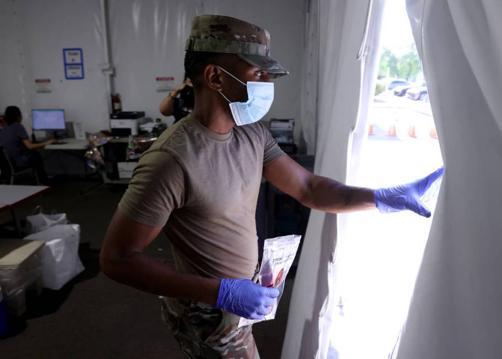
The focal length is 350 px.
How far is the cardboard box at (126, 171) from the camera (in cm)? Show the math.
Edge pixels: (117, 163), (137, 163)
Real size ≈ 26.2 cm
Size in the image = 137 - 117 = 20 px
Depth = focal length * real size / size in the image = 350 * 26.2 / 20 = 458.5 cm
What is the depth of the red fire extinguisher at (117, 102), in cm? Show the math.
Edge pixels: (115, 93), (117, 112)
Real size ≈ 27.1 cm
Size in the image = sqrt((117 - 115)^2 + (112 - 93)^2) = 19 px
Depth = focal length * real size / size in the image = 350 * 27.1 / 19 = 499.2 cm
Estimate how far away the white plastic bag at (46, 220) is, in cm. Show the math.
Edge pixels: (25, 227), (66, 215)
Real size ≈ 33.9 cm
Size in the image = sqrt((66 - 25)^2 + (227 - 215)^2) = 43 px
Depth = focal length * real size / size in the image = 350 * 33.9 / 43 = 275.9 cm
